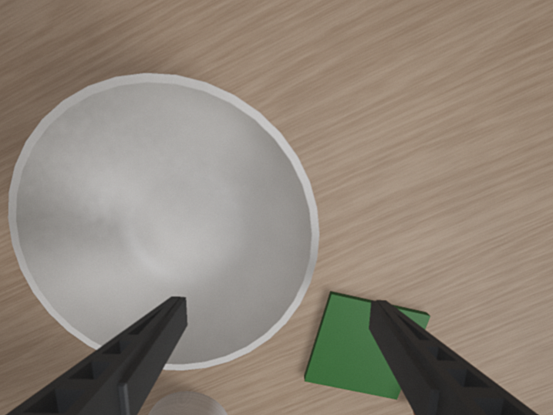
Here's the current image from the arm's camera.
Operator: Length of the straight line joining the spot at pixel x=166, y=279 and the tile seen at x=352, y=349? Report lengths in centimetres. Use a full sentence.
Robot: The distance from the spot at pixel x=166, y=279 to the tile seen at x=352, y=349 is 11.5 cm.
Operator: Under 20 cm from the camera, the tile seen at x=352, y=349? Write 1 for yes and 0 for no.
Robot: 1
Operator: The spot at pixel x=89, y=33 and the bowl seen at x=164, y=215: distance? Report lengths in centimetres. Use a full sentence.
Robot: As the crow flies, the spot at pixel x=89, y=33 to the bowl seen at x=164, y=215 is 9.3 cm.
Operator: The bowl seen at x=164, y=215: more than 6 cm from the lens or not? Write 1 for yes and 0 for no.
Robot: 1
